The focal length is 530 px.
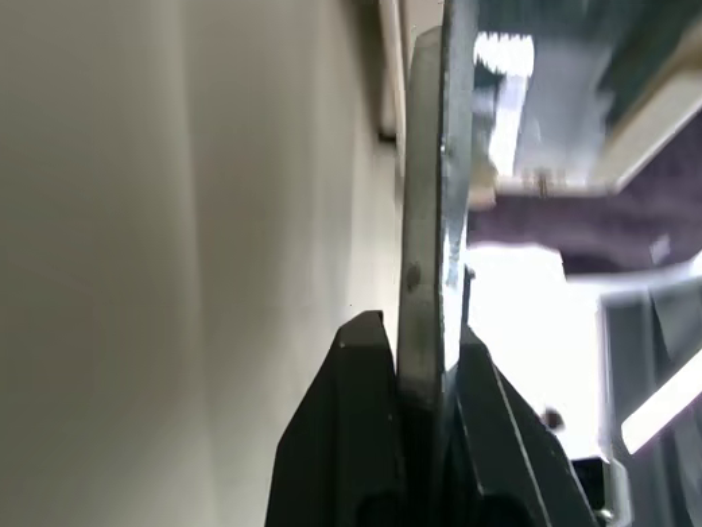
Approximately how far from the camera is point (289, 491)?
59mm

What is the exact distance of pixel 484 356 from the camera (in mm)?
73

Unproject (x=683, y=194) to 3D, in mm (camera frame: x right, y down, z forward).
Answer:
(618, -128, 980)

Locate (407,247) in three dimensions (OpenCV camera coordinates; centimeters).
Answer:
(0.7, -0.2, 6.7)

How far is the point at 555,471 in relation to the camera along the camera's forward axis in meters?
0.060

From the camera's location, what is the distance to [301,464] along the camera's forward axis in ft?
0.200

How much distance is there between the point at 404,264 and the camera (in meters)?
0.067

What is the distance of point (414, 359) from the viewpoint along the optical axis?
66 millimetres

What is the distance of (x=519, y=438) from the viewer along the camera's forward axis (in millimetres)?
62

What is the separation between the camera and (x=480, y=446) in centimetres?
6.0

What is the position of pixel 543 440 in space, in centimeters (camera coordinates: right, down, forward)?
(2.3, 2.2, 6.3)

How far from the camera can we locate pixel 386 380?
0.227 ft
